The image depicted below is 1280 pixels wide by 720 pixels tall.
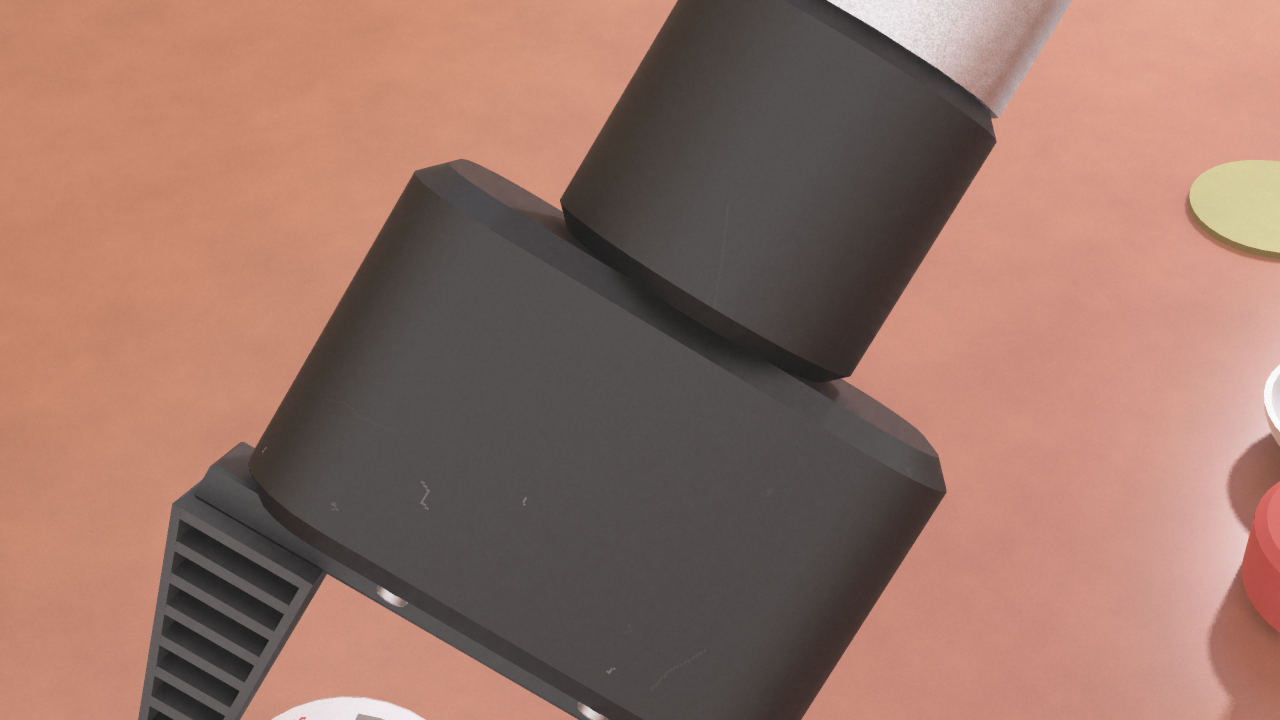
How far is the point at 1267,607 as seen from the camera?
0.70 metres

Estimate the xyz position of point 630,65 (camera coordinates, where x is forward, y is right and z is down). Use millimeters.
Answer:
(1061, -6, -175)

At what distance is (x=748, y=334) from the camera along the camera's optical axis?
24.8 centimetres

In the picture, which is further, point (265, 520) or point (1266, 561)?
point (1266, 561)

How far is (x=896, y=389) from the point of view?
82.5 cm

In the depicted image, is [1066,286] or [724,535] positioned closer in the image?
[724,535]

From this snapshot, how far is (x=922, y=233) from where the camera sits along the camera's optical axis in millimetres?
256

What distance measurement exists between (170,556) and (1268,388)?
0.62 metres

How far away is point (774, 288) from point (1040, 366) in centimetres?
61.3

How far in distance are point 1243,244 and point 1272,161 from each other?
8.3cm

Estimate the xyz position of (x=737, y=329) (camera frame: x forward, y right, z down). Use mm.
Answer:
(248, 14, -4)

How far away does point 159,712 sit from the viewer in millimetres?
278

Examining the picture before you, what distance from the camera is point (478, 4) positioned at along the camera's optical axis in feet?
3.69

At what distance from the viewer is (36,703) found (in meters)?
0.69

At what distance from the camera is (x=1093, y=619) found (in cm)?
71.3

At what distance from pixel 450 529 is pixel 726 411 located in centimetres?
4.2

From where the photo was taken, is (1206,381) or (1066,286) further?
(1066,286)

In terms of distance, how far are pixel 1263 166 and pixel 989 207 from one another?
0.498 feet

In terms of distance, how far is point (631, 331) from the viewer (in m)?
0.25

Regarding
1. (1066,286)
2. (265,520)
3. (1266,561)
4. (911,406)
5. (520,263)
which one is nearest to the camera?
(520,263)

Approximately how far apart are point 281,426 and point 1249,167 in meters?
0.80

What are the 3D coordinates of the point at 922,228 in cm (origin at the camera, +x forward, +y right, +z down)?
(25.5, 4.0, -1.9)

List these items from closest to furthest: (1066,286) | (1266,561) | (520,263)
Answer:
1. (520,263)
2. (1266,561)
3. (1066,286)
